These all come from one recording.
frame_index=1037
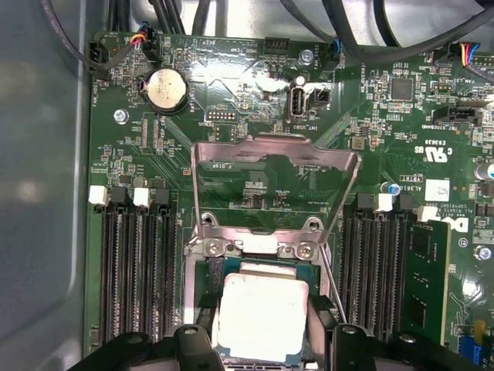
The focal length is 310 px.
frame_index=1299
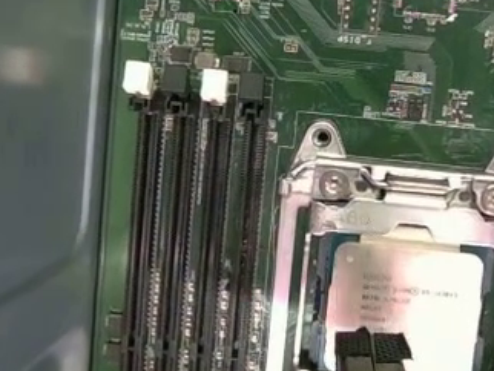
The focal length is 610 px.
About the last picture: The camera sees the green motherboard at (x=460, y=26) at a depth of 16.6cm.
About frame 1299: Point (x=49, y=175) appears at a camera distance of 16.2cm.
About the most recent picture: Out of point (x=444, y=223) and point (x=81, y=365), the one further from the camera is point (x=81, y=365).
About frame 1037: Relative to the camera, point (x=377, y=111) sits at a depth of 16.2cm.
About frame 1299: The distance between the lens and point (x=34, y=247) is 15.9cm.
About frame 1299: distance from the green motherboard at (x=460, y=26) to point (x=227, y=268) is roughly 9.9cm
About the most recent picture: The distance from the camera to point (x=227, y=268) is 18.6cm.
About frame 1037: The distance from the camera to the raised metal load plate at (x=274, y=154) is 15.9cm.
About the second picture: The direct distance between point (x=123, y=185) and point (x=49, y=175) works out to 2.9cm.
